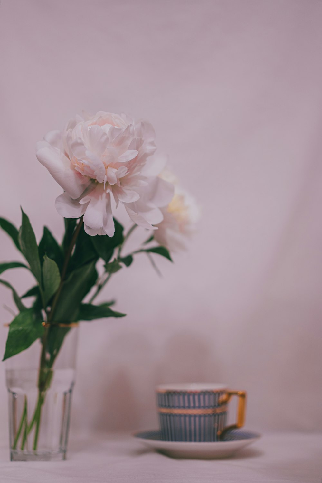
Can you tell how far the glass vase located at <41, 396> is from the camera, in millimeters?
729

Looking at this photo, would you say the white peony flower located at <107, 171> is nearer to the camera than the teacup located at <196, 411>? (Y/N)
Y.

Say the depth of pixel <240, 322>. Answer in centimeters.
100.9

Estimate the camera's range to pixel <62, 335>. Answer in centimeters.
74.3

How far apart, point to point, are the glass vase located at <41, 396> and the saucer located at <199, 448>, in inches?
7.3

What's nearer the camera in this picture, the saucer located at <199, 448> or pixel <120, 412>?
saucer located at <199, 448>

